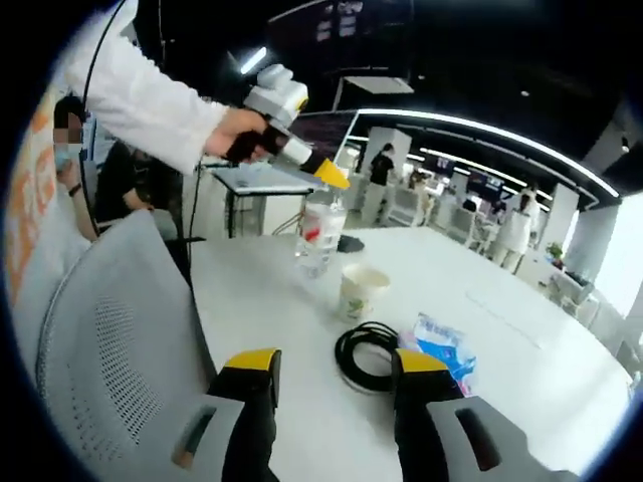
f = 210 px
Q1. i need the depth for the surface at x=240, y=314
A1. 28.6 centimetres

Q2. Does the bottle at x=317, y=233 appear closer to the camera than the surface at x=449, y=223 in this picture? Reply YES or NO.
A2. YES

Q3. What distance is the white paper cup at x=361, y=292 from the camera at?
A3. 29.3 centimetres

Q4. In this picture, how far from the camera is the blue packet at x=442, y=343?
A4. 28.0 centimetres

